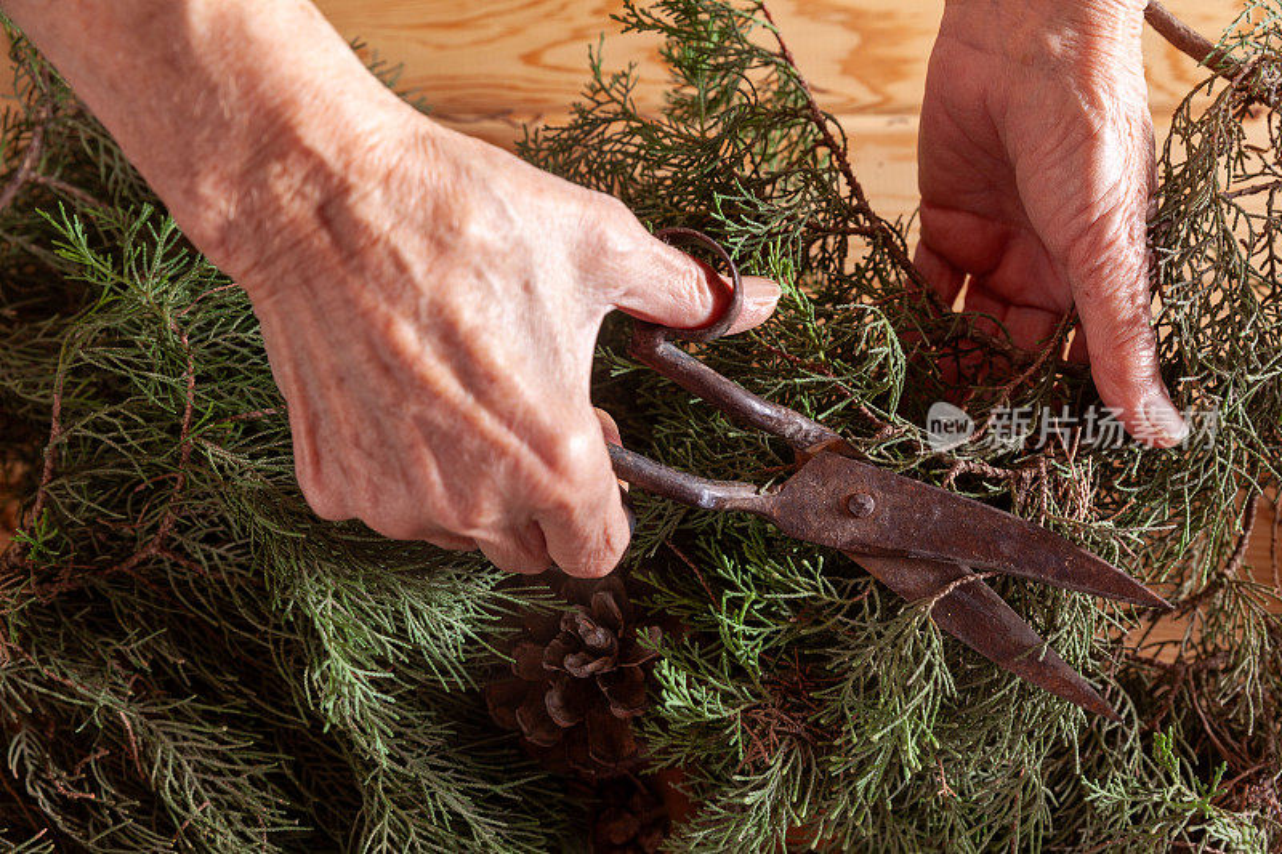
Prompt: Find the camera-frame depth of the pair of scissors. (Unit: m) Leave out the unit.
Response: 0.430

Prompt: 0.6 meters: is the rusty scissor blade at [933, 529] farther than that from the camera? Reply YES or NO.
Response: NO.

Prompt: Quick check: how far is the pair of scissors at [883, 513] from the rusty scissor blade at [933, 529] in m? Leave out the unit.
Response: 0.014

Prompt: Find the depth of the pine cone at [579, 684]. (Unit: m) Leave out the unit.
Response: 0.479

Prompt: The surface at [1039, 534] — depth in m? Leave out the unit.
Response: 0.425

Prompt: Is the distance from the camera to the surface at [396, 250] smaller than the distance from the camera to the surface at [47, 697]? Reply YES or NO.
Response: YES.

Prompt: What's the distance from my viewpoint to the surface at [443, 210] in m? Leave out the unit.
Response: 0.377

